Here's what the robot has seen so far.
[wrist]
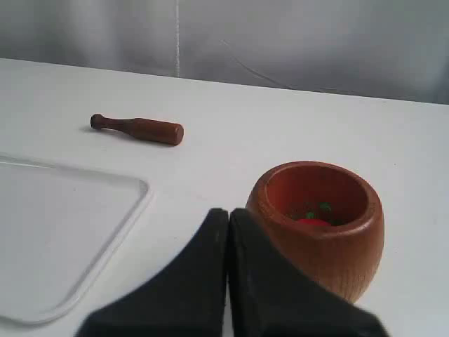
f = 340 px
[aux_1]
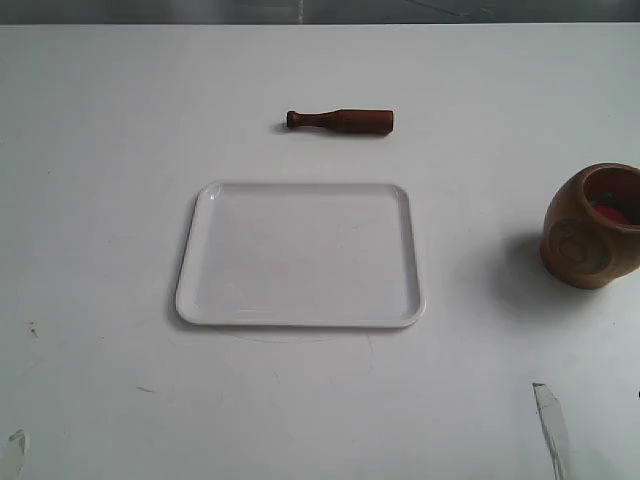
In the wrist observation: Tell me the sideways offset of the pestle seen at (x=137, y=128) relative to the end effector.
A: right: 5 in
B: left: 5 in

B

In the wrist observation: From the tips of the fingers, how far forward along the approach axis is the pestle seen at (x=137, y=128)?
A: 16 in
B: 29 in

A

